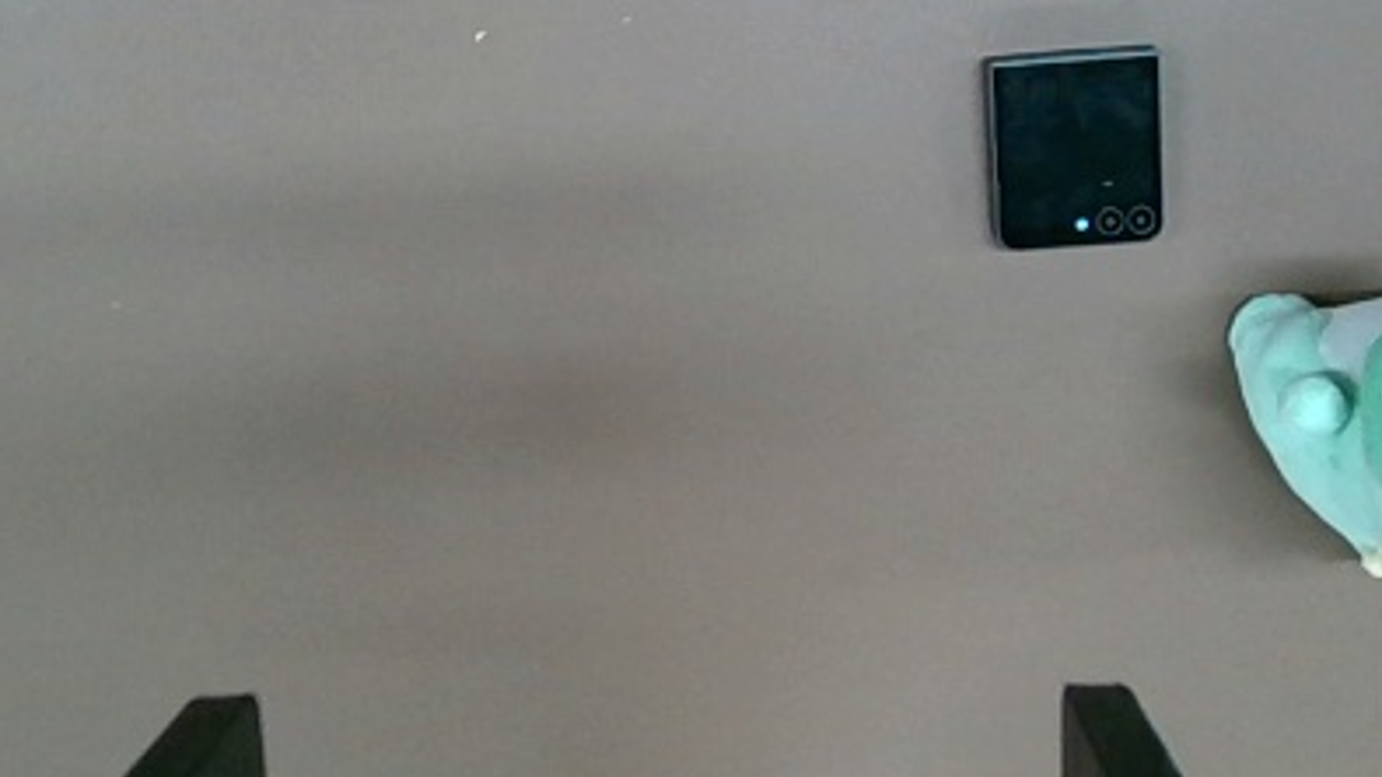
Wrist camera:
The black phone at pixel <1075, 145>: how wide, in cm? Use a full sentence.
The physical width of the black phone at pixel <1075, 145> comes out to 7.3 centimeters.
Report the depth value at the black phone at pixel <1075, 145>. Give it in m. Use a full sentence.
The estimated depth of the black phone at pixel <1075, 145> from the camera is 0.577 meters.
